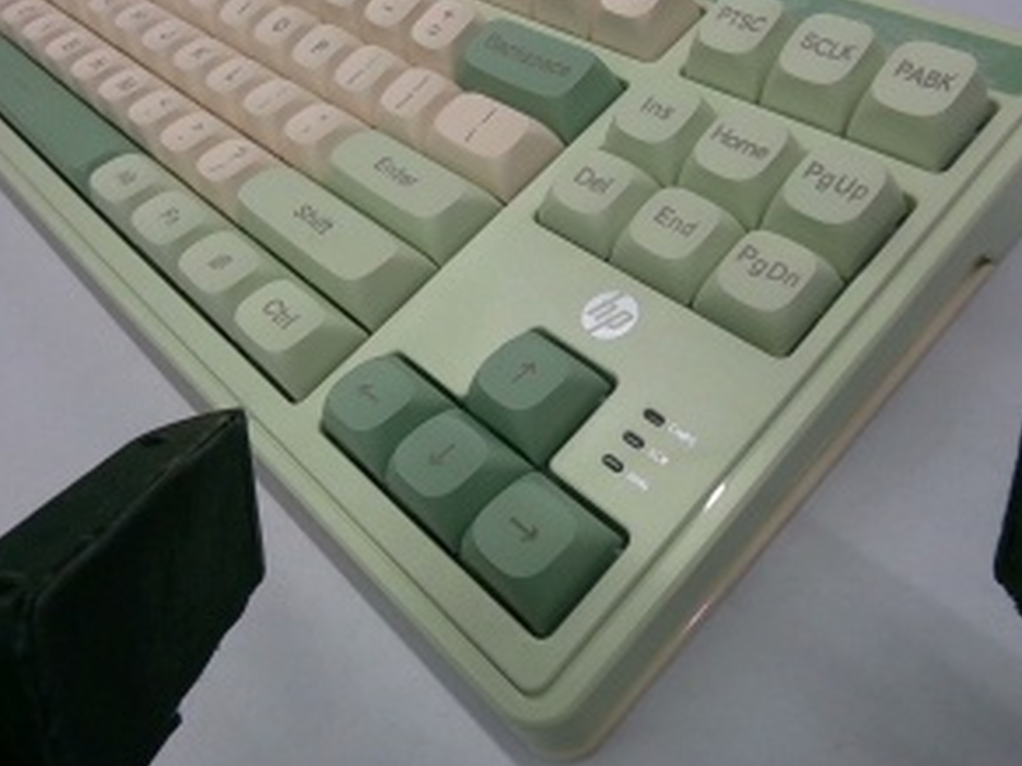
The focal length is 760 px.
Input: What's the arrow keys's width?
Output: Just about 17 mm.
Input: depth from camera for the arrow keys
Output: That's 118 mm.
